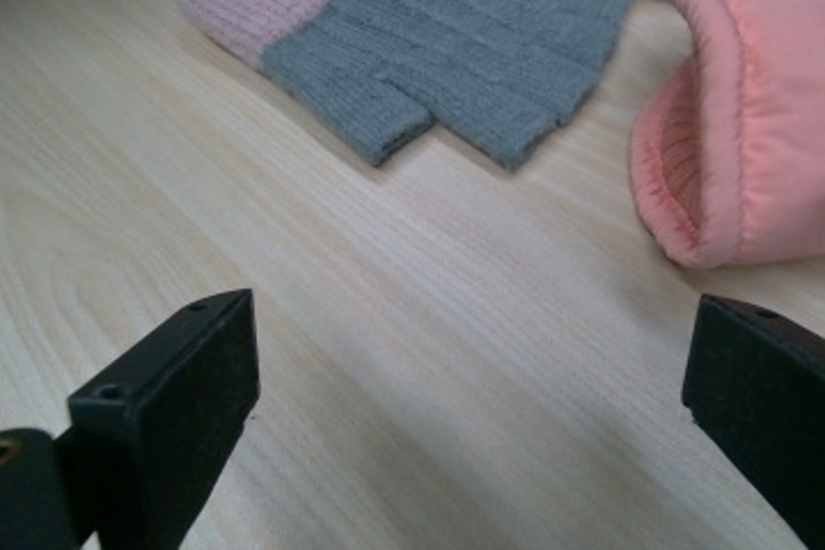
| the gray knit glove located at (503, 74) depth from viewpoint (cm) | 16.9 |
